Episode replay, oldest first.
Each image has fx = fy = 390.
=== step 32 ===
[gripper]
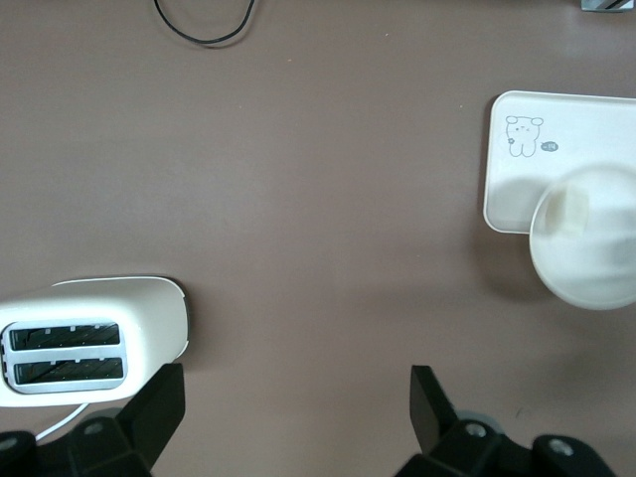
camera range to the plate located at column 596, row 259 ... 24.3 in
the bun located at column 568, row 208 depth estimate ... 24.2 in
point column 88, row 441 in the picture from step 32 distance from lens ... 3.9 in
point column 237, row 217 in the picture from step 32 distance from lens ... 23.8 in
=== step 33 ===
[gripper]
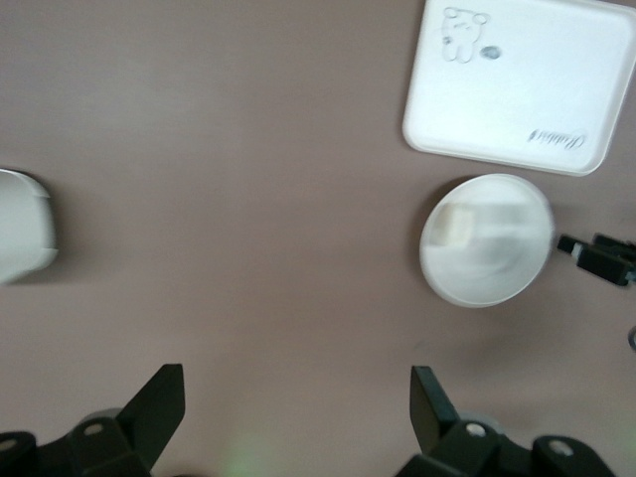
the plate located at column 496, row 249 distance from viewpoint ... 23.2 in
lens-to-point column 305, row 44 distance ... 19.3 in
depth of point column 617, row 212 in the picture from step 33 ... 23.5 in
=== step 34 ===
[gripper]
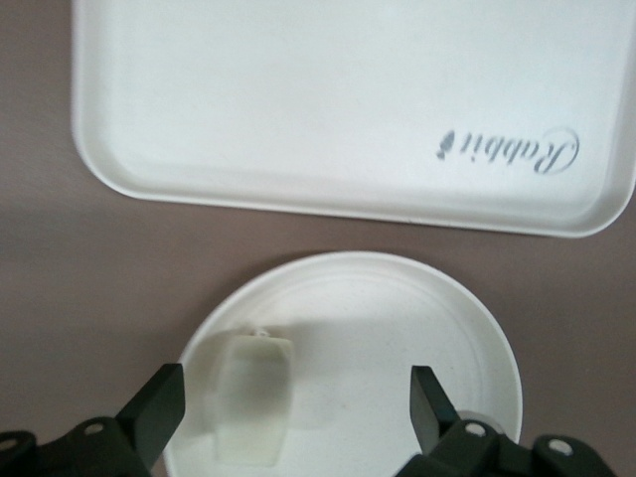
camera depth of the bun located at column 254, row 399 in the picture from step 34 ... 8.3 in
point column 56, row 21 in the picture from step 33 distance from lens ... 18.0 in
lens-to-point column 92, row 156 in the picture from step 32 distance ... 23.3 in
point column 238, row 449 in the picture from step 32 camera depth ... 24.8 in
